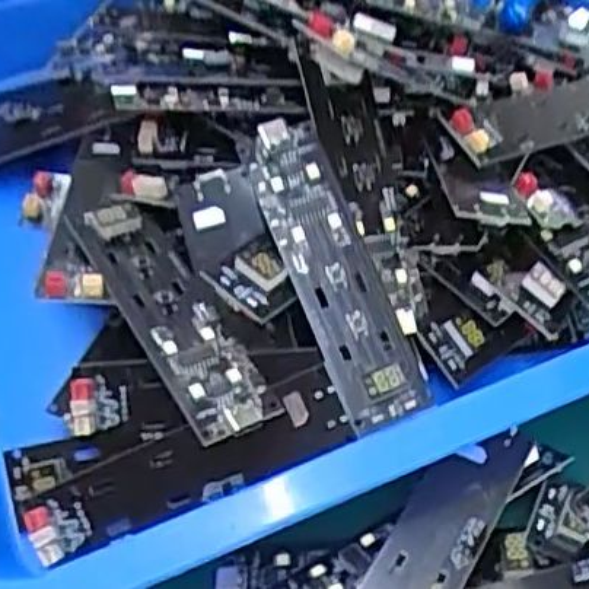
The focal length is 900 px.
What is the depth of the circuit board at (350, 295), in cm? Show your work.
Edge pixels: (263, 122), (398, 419)
Actual size ≈ 9.2 cm
Size in pixels = sqrt((398 - 263)^2 + (419 - 122)^2) = 326 px
Distance = focal length * actual size / size in pixels = 900 * 9.2 / 326 = 25.4 cm
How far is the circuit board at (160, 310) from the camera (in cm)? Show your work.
Edge pixels: (111, 205), (251, 429)
Actual size ≈ 7.4 cm
Size in pixels = sqrt((251 - 111)^2 + (429 - 205)^2) = 264 px
Distance = focal length * actual size / size in pixels = 900 * 7.4 / 264 = 25.2 cm
